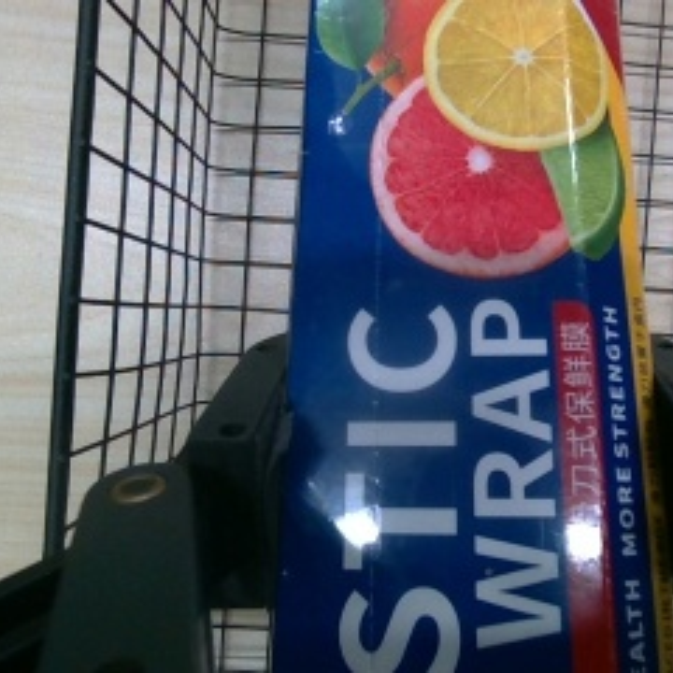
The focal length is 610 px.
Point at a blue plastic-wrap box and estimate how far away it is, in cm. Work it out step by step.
Location: (466, 349)
Endpoints: (290, 336), (646, 336)
Apparent size = 646 - 290 = 356 px
Physical size ≈ 4.1 cm
Depth = focal length * physical size / apparent size = 610 * 4.1 / 356 = 7.0 cm
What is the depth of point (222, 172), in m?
0.168
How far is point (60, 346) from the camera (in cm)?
9.6
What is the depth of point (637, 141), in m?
0.177
